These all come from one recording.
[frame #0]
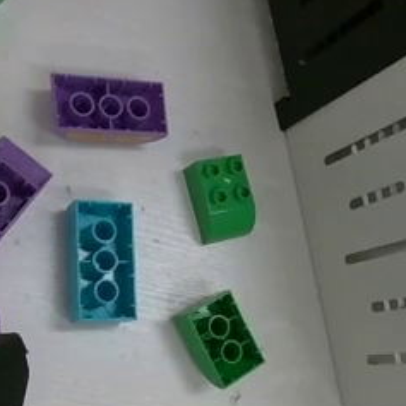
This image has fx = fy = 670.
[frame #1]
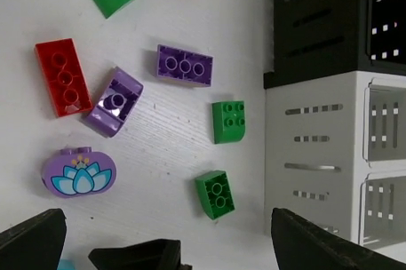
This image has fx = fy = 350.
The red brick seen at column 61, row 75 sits 305 mm from the camera.
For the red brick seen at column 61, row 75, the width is 32 mm.
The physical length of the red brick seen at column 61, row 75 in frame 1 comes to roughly 63 mm.
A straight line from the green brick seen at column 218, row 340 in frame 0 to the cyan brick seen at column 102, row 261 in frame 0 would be 79 mm long.
